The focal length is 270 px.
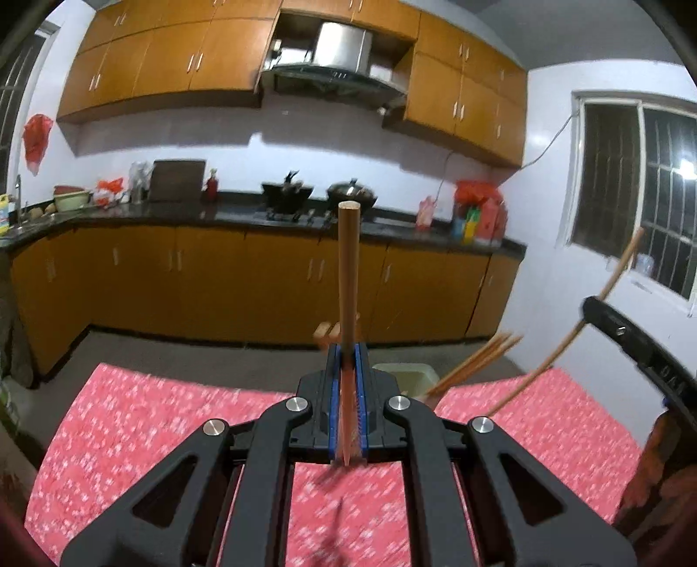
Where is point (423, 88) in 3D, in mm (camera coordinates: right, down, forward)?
(489, -1260, 1358)

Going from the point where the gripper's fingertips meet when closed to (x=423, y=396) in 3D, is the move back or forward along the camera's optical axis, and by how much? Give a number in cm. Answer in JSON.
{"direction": "forward", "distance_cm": 17.3}

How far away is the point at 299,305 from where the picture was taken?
58.28 inches

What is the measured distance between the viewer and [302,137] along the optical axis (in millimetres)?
1652

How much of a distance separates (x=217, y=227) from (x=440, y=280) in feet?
4.420

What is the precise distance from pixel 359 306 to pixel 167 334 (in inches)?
46.99

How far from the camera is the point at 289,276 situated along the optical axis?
1401 mm

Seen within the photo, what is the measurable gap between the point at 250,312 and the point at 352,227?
4.771 ft

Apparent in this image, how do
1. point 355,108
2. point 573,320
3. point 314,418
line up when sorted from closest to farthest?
point 314,418 < point 573,320 < point 355,108

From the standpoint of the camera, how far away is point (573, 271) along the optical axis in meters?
1.347

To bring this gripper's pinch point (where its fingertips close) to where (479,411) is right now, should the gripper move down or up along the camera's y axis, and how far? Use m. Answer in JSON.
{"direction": "down", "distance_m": 0.233}

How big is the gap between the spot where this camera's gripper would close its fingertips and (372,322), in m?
1.542

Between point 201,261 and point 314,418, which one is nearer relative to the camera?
point 314,418

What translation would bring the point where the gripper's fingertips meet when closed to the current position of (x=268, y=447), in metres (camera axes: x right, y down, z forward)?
(-0.021, 0.009, -0.071)

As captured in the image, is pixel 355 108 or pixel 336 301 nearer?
pixel 336 301

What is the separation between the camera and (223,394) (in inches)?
15.96

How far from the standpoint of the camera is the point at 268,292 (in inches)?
55.37

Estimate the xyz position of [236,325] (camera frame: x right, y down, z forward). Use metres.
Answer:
(-0.634, 0.241, 1.429)

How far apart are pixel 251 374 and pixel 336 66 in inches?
69.07

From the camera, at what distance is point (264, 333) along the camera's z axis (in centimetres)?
149.5

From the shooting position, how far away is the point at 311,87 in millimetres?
1356

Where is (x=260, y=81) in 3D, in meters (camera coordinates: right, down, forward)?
(-0.516, -1.194, 1.205)

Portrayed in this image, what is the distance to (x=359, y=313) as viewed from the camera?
1.602 meters

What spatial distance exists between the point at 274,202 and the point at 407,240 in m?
0.801

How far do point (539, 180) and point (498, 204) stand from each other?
0.424 m

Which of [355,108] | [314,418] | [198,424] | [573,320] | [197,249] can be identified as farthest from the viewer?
[355,108]

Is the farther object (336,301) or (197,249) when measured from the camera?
(336,301)
